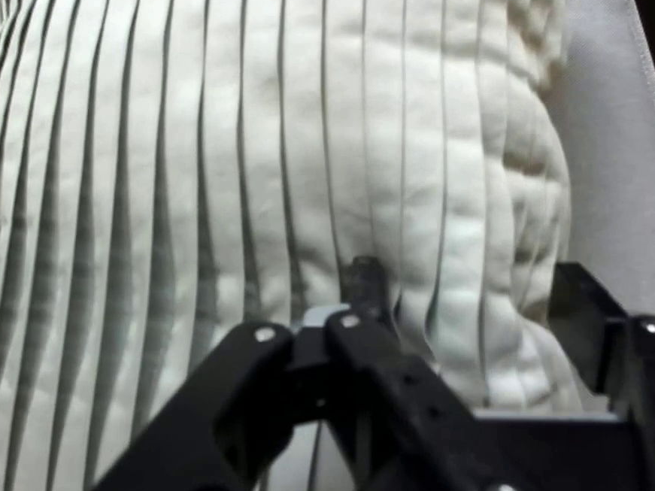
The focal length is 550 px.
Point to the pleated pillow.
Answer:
(231,158)

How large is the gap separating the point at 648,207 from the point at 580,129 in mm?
64

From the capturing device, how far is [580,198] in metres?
0.324

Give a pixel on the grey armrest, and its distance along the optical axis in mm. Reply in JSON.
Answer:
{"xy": [623, 165], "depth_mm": 335}

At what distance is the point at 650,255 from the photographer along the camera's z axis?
323mm

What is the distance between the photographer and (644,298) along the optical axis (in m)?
0.315

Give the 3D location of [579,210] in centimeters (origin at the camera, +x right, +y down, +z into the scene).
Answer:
(15.1, -2.1, 32.2)

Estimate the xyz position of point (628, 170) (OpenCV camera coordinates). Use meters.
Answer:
(0.188, -0.047, 0.335)

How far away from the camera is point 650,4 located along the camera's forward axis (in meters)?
1.059

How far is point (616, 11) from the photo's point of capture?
365 millimetres

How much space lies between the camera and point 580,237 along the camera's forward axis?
0.319m

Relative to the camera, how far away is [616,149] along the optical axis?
0.338 meters

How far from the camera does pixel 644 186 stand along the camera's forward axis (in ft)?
1.097
